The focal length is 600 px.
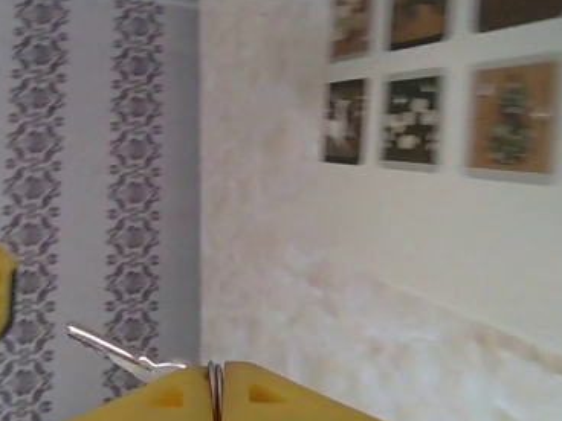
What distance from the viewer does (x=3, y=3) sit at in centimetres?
74.1

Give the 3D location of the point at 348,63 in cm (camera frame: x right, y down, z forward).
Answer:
(3.1, -6.9, 28.3)

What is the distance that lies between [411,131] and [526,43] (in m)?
0.06

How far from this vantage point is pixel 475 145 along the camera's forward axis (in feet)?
0.69

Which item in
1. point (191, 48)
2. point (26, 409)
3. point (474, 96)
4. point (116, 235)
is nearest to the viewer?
point (474, 96)

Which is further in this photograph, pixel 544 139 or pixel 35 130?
pixel 35 130

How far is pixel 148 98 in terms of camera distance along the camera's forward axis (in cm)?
81.5

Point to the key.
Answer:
[112, 353]

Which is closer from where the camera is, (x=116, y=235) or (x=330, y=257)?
(x=330, y=257)

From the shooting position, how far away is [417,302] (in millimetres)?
369

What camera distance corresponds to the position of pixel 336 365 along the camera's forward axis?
1.471 ft

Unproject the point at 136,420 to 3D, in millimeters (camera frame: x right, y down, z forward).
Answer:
(-18, 26, 73)

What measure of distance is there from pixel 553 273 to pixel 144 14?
29.87 inches

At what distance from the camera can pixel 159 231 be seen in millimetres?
800

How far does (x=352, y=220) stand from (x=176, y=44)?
2.096ft

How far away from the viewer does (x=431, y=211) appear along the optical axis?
230mm

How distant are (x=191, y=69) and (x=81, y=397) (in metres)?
0.46

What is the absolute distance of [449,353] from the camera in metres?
0.34
